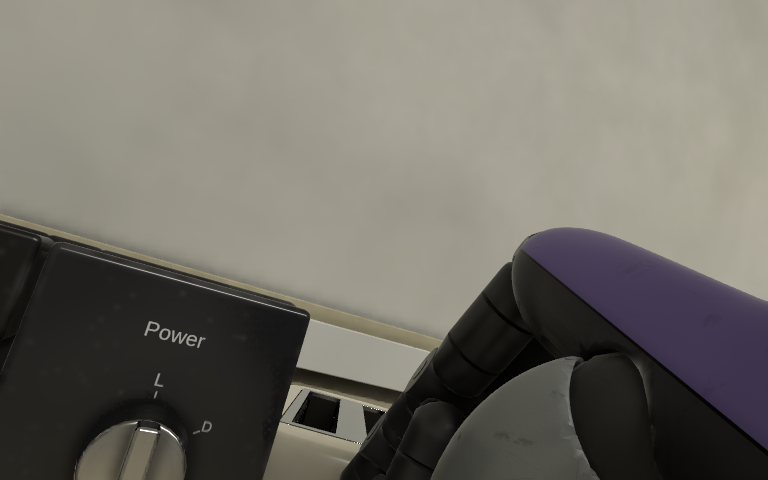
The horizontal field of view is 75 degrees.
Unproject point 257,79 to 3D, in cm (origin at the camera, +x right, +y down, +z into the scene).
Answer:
(-16.4, -20.8, 65.3)

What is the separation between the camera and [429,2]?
0.763 m

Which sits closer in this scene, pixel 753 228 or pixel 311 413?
pixel 311 413

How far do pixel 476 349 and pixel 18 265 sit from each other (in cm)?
18.7

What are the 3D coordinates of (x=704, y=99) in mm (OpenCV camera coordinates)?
(640, -280, 1005)

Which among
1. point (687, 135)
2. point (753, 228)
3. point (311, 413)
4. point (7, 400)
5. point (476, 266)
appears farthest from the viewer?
point (753, 228)

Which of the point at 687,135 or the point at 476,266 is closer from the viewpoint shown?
the point at 476,266

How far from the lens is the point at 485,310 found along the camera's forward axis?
0.721 ft

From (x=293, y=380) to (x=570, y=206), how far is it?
53.4cm

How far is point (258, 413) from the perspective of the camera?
0.736ft

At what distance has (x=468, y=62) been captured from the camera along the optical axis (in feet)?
2.576

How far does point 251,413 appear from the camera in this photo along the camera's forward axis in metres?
0.223

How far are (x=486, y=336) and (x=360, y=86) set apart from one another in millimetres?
560

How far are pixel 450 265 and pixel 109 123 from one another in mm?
481

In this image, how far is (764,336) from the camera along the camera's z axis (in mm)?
97

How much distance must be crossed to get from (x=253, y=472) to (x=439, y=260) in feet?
1.786

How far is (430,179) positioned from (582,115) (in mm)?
329

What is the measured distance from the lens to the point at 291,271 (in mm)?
655

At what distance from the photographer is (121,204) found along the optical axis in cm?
58.2

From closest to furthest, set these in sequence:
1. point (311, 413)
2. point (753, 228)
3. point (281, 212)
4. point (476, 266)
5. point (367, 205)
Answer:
point (311, 413) < point (281, 212) < point (367, 205) < point (476, 266) < point (753, 228)

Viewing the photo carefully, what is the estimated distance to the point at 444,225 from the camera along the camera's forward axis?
0.750 m

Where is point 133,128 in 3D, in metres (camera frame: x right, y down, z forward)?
(-0.294, -0.131, 0.591)
